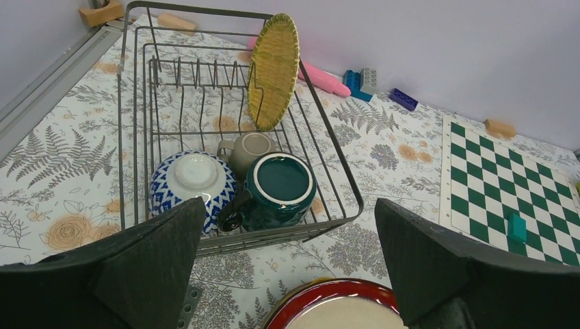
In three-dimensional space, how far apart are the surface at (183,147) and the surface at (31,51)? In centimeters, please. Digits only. 30.4
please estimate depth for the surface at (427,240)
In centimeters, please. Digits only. 9.2
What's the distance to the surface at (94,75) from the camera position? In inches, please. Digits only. 19.3
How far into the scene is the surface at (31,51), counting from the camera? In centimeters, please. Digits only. 47.5
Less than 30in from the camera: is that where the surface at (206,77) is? yes
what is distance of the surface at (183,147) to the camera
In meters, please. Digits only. 0.453
